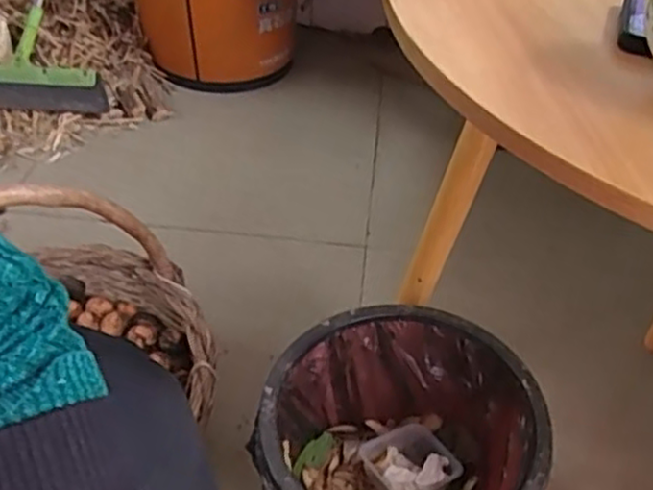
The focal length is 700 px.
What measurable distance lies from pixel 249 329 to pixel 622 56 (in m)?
0.759

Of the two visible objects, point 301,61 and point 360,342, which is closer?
point 360,342

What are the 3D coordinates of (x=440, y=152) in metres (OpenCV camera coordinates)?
(0.238, -0.190, 1.413)

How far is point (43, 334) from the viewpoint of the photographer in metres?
0.327

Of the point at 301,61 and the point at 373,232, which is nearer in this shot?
the point at 373,232

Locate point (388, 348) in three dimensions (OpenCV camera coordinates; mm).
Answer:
(70, 112, 753)

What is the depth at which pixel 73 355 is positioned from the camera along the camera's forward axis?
1.083 ft

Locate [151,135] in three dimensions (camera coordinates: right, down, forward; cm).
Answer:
(-34.9, -22.3, 148.2)

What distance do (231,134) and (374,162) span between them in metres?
0.308

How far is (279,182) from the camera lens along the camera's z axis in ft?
4.608

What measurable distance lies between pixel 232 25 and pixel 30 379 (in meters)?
1.314

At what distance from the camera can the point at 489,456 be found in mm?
717

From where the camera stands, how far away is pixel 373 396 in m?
0.794

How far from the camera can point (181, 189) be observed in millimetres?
1371

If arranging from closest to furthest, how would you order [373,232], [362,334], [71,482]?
[71,482], [362,334], [373,232]

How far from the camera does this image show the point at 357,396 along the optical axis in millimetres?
787

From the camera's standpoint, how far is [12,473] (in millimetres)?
294

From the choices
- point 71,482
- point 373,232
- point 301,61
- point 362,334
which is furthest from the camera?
point 301,61

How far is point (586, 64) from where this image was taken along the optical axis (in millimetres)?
415

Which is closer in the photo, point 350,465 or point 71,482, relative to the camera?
point 71,482

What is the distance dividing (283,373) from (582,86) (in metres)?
0.391

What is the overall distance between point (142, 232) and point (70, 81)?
0.784 m

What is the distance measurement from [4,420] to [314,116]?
53.42 inches
